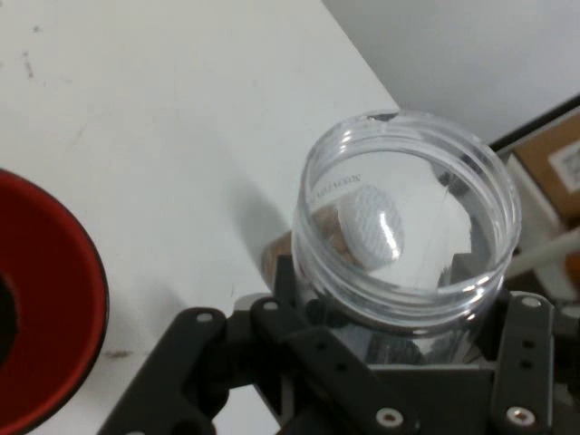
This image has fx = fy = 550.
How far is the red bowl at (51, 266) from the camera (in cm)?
31.6
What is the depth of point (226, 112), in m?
0.558
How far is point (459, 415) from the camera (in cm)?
10.4
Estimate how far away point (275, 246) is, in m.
0.499
